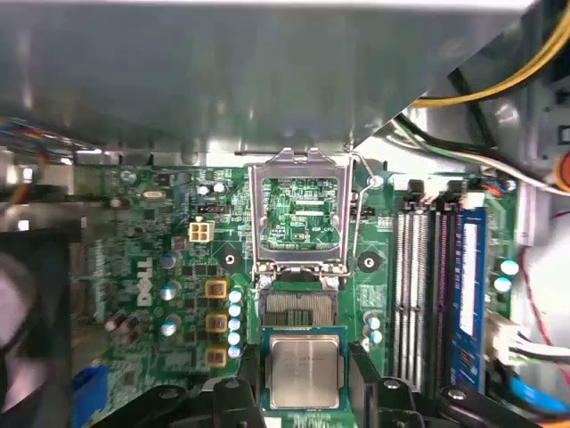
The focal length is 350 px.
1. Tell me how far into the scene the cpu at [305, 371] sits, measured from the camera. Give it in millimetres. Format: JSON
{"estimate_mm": 148}
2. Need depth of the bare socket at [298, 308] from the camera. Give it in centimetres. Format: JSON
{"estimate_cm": 18.7}
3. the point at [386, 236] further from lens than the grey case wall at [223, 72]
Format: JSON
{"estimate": true}
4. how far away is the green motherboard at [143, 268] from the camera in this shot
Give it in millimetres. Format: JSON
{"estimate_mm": 189}
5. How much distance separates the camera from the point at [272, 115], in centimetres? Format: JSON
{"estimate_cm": 11.1}
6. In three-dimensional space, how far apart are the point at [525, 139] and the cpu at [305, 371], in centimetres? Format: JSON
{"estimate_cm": 17.4}
